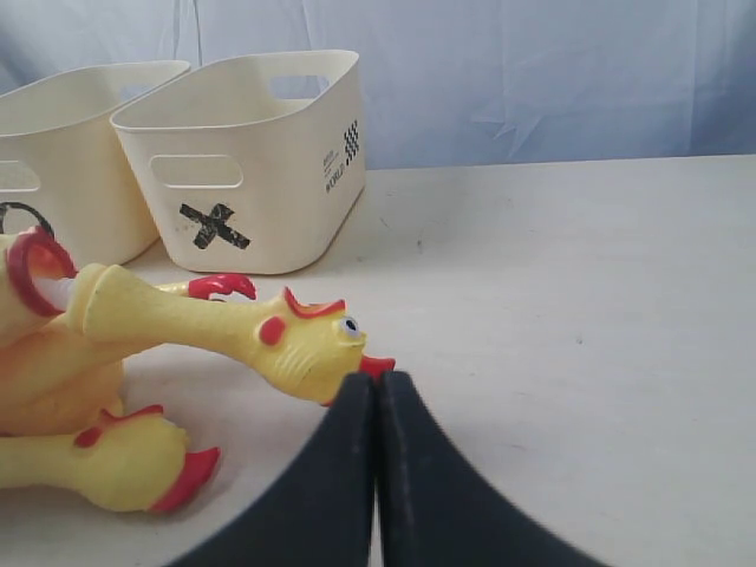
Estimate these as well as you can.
**If this image is rotated 90 degrees counterclockwise, would the yellow rubber chicken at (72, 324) end up above or below the gripper?
Options: below | above**
below

**To pass between the yellow rubber chicken and the beak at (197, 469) without going around either, which side of the beak should the fingers skim past, right or left?
Options: left | right**
left

**If the gripper slid straight sideways into the beak, which side of the beak, as the camera sees it, would take the hit, left or right?
Options: right | left**
right

**With a gradient filter shading the upper part of the frame, which of the beak or the yellow rubber chicken receives heavier shading?
Options: the beak | the yellow rubber chicken**
the yellow rubber chicken

